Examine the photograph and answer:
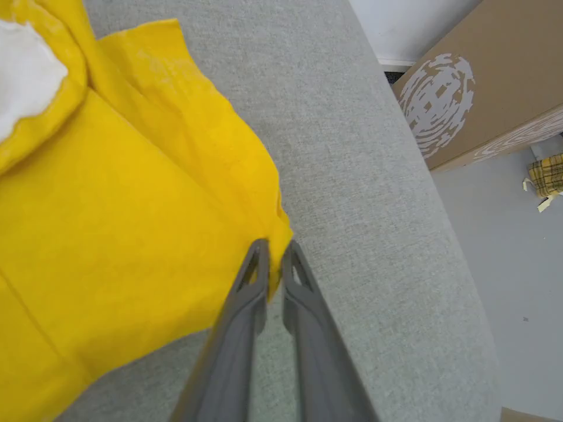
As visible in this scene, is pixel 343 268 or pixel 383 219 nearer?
pixel 343 268

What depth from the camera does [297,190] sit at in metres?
0.14

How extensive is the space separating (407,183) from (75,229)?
0.577ft

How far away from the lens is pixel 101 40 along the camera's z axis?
109mm

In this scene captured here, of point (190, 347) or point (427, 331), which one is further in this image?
point (427, 331)

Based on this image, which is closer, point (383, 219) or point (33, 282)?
point (33, 282)

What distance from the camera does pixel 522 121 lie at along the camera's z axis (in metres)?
0.49

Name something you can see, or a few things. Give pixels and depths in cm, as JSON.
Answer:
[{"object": "garment", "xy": [76, 235], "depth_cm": 9.3}, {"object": "brown cardboard box", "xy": [516, 70], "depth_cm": 47.4}]

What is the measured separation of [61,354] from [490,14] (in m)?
0.70

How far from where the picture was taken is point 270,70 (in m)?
0.16

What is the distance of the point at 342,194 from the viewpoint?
6.13 inches

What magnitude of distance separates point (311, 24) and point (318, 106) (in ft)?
0.23

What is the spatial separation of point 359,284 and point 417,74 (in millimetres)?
642

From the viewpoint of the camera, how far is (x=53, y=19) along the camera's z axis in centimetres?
9.9

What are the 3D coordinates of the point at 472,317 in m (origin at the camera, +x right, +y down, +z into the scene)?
(0.119, 0.067, 0.181)

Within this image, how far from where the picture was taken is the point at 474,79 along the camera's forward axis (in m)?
0.53

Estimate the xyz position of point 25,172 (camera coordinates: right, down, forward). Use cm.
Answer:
(-8.4, -1.3, 9.0)

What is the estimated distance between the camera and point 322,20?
0.20 metres
